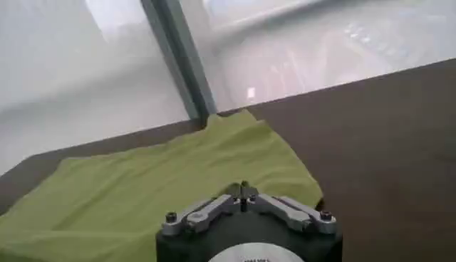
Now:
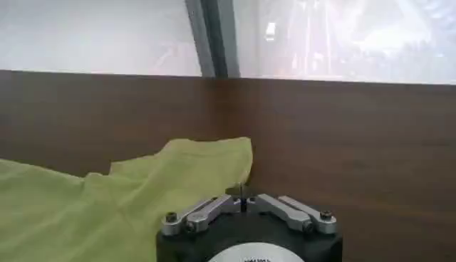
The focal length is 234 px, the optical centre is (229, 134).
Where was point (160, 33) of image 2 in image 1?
[154, 90]
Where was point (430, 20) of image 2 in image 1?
[325, 60]
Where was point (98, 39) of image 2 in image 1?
[108, 100]
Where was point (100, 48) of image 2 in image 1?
[109, 107]
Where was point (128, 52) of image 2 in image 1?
[131, 107]
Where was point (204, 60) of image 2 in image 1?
[188, 105]
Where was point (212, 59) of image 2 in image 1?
[193, 103]
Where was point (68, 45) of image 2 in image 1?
[83, 108]
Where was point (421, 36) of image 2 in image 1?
[324, 69]
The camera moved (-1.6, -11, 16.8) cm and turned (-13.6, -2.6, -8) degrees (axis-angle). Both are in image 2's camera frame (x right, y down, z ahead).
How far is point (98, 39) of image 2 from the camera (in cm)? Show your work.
Match in image 1: (108, 100)
Lens distortion: small
With the camera's turn undone = (108, 100) rotated by (13.6, 2.6, 8) degrees = (123, 25)
Shift in x = 123 - 98 = 25 px
Pixels from centre = 123 - 229 = -106 px
Depth = (focal length * move right - pixels from centre * move ahead) / shift = (234 * (-1.6) - (-106) * 16.8) / 25 = (-374.4 - (-1780.8)) / 25 = 1406.4 / 25 = 56.3 cm
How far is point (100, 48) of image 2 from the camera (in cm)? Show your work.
Match in image 1: (109, 107)
Lens distortion: small
With the camera's turn undone = (109, 107) rotated by (13.6, 2.6, 8) degrees = (124, 32)
Shift in x = 124 - 100 = 24 px
Pixels from centre = 124 - 229 = -105 px
Depth = (focal length * move right - pixels from centre * move ahead) / shift = (234 * (-1.6) - (-105) * 16.8) / 24 = (-374.4 - (-1764)) / 24 = 1389.6 / 24 = 57.9 cm
